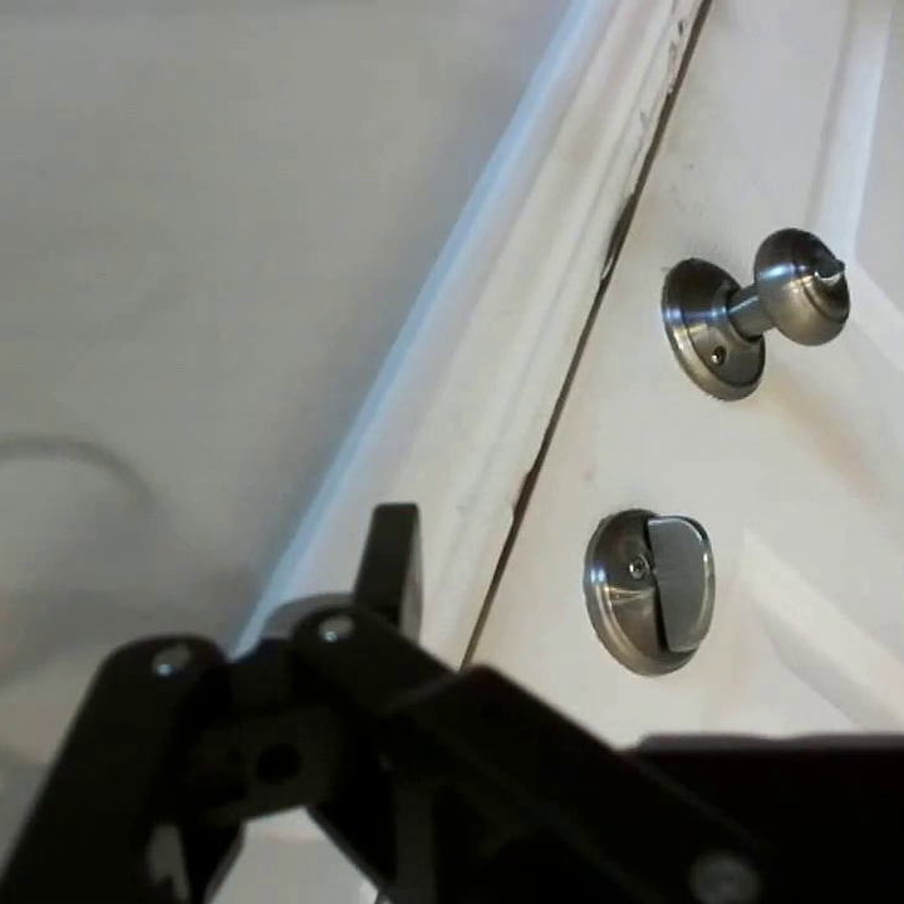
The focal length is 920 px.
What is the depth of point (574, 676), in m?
0.329
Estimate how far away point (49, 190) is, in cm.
24.4
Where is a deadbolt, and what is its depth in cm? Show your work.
Position in the image: (645, 569)
Opposite edges: (649, 512), (649, 673)
Size in pixels = 673 − 512 = 161 px
Physical size ≈ 6.2 cm
Distance from the camera = focal length × physical size / size in pixels = 920 × 6.2 / 161 = 35.4 cm
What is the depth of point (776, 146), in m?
0.555
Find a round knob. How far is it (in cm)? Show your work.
Position in the image: (796, 299)
Opposite edges: (753, 270), (844, 323)
Size in pixels = √((844 − 753)² + (323 − 270)²) = 105 px
Physical size ≈ 4.7 cm
Distance from the camera = focal length × physical size / size in pixels = 920 × 4.7 / 105 = 41.2 cm
